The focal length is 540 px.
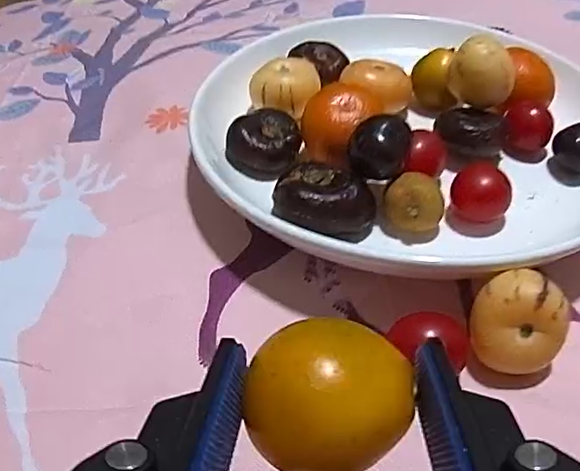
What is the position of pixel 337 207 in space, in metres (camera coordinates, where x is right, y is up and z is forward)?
(0.020, 0.012, 0.233)

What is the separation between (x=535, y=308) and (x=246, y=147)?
0.529 feet

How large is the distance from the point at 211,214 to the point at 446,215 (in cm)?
11.9

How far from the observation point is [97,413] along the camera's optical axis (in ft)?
0.65

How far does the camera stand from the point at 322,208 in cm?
23.3

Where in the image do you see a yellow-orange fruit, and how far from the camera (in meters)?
[329, 409], 0.102 meters

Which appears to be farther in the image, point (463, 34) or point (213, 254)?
point (463, 34)

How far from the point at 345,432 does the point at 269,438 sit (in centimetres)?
1.7

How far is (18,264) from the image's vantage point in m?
0.26

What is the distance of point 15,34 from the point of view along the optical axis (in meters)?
0.51

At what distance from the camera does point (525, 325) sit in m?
0.18

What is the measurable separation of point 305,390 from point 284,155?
0.609 ft

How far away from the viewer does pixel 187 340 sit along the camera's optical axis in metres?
0.22

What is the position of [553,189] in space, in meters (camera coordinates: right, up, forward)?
(0.140, 0.024, 0.264)

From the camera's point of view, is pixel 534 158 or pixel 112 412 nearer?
pixel 112 412

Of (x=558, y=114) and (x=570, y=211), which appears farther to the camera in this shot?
(x=558, y=114)

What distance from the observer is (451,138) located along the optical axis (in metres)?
0.27

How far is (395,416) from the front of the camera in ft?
0.34
